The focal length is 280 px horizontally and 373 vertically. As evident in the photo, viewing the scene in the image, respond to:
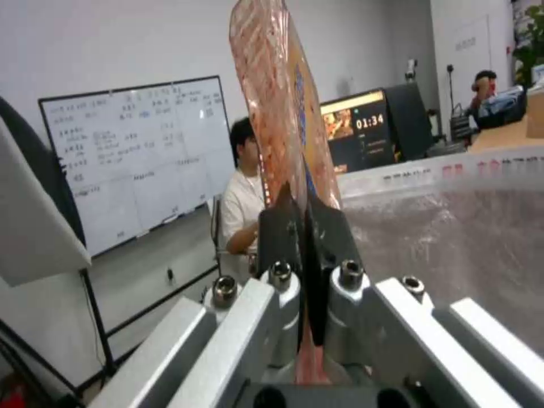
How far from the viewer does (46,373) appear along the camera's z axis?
210.1 cm

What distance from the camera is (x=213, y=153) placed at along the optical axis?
302.5cm

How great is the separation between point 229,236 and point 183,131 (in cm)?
135.8

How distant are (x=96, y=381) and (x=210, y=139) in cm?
197.3

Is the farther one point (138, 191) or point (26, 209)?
point (138, 191)

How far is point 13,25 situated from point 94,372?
2.15 m

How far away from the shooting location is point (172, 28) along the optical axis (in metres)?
2.81

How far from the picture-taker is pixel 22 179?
1.05 meters

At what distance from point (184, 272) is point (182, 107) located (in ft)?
4.18

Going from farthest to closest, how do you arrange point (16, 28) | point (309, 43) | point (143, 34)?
point (309, 43) → point (143, 34) → point (16, 28)

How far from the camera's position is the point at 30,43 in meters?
2.10

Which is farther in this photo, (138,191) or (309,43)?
(309,43)

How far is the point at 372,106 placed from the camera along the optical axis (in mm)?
1293

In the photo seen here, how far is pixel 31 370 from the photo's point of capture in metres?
2.00

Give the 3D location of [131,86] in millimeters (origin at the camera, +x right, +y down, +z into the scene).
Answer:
(-1294, -831, 2552)

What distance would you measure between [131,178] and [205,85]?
105.8 cm

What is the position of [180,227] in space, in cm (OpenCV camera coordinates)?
(-94.5, 17.1, 288.0)

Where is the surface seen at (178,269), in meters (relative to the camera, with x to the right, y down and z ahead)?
(-0.960, 0.497, 2.868)

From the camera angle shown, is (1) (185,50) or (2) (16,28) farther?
(1) (185,50)

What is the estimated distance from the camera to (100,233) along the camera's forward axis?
7.552 feet

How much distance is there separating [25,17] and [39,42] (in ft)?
0.46

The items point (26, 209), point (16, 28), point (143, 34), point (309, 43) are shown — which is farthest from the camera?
point (309, 43)

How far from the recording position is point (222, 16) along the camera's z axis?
3186mm
